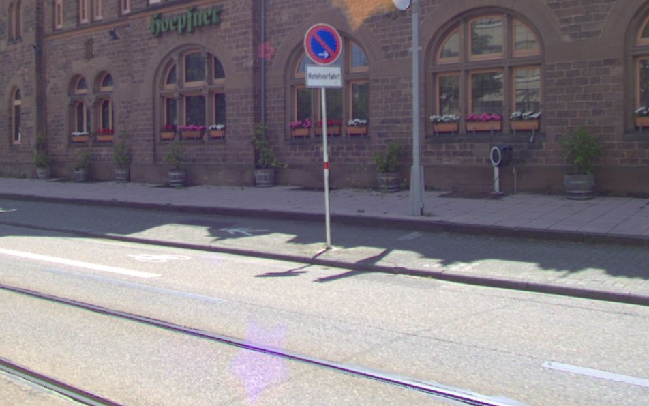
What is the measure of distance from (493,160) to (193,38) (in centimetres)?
907

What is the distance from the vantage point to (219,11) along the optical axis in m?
18.2

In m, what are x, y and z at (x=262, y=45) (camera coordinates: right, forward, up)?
(-1.69, 18.04, 4.13)

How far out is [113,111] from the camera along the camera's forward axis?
21704mm

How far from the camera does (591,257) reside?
9145 millimetres

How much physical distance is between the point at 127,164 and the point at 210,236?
35.8 feet

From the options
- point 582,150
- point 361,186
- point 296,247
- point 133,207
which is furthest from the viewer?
point 361,186

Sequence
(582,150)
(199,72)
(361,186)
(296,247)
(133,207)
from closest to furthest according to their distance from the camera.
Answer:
(296,247), (582,150), (133,207), (361,186), (199,72)

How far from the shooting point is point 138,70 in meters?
20.4

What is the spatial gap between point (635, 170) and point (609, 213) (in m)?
2.41

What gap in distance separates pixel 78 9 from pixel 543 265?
763 inches

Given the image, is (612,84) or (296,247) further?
(612,84)

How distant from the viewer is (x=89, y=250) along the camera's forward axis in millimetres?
10178

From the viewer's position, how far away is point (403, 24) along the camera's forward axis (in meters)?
15.8

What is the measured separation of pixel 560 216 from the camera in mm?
11301

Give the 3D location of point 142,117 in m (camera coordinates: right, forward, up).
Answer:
(-5.63, 20.35, 2.55)

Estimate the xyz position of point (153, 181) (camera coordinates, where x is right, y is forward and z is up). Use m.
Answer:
(-5.22, 20.23, 0.60)

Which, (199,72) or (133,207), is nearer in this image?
(133,207)

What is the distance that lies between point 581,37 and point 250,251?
8049 millimetres

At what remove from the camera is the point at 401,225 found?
1162 cm

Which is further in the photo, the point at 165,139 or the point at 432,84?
the point at 165,139

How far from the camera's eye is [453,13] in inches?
597

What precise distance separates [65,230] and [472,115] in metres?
8.84
